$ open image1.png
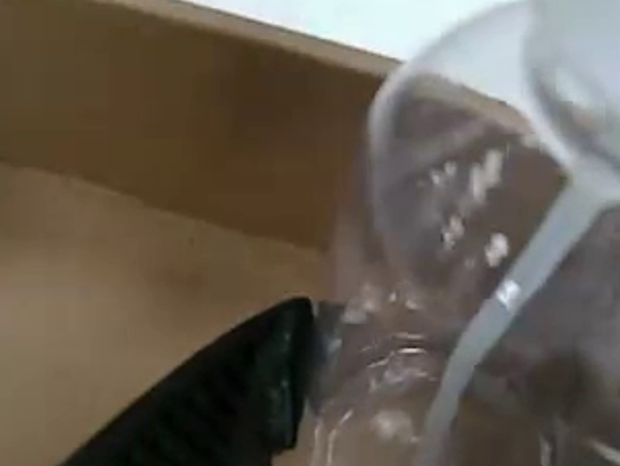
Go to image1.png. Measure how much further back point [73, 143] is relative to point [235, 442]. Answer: 6.5 cm
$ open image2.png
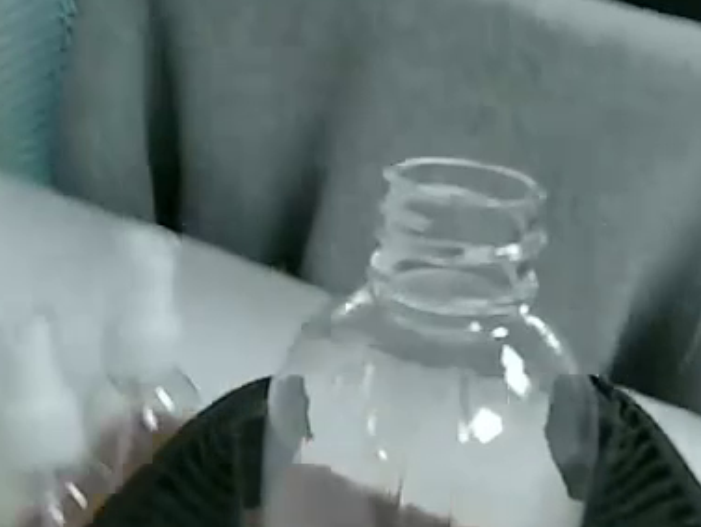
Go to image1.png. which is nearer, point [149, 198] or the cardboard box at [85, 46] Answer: the cardboard box at [85, 46]
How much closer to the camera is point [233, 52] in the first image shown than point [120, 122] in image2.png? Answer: 41.5 cm
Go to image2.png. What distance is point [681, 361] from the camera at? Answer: 46.9 cm
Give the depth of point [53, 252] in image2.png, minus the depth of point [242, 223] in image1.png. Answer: 32.8 cm
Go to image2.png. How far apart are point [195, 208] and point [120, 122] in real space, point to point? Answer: 7.0 cm
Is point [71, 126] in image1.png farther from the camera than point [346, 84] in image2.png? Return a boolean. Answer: false
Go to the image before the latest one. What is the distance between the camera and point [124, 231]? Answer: 17.7 cm
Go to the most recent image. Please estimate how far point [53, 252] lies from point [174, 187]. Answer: 9.8 cm
